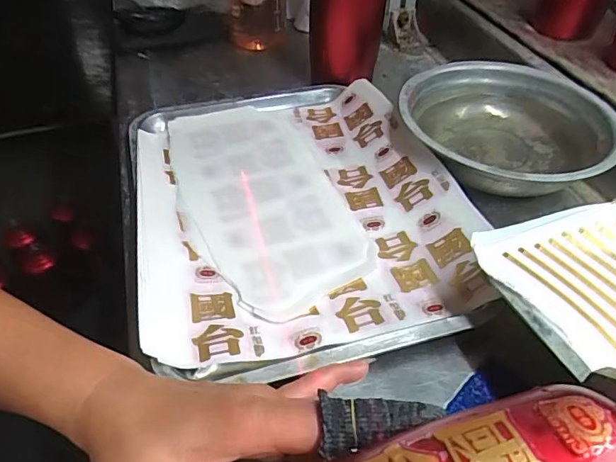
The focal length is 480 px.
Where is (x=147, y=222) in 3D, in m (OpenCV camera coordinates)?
(-0.136, -0.008, 0.408)

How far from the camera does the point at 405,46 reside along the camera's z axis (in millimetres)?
692

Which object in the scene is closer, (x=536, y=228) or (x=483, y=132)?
(x=536, y=228)

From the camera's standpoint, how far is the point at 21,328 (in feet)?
0.893

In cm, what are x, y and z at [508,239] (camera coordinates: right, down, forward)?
(13.5, 0.6, 33.0)

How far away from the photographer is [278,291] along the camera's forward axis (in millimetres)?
366

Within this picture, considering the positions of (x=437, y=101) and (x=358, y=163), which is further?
(x=437, y=101)

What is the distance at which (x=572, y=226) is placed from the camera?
13.49 inches

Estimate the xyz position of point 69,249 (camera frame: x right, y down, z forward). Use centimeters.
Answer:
(-52.9, 4.1, 106.4)

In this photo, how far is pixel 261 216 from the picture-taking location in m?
0.427

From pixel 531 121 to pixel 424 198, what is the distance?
180 millimetres

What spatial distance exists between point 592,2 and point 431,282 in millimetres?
481

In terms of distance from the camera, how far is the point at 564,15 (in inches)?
24.89

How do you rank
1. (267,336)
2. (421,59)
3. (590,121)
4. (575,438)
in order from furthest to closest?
(421,59), (590,121), (267,336), (575,438)

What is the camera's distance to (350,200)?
448 millimetres

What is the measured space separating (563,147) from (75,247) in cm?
97.1

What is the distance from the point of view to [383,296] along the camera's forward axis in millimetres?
367

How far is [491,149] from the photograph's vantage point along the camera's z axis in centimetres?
49.4

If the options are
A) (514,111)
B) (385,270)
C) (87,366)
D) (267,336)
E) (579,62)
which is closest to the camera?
(87,366)

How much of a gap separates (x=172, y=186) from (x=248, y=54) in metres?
0.308

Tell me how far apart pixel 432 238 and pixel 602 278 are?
0.404 ft

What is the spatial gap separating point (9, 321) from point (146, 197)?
180mm

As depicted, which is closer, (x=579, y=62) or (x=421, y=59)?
(x=579, y=62)
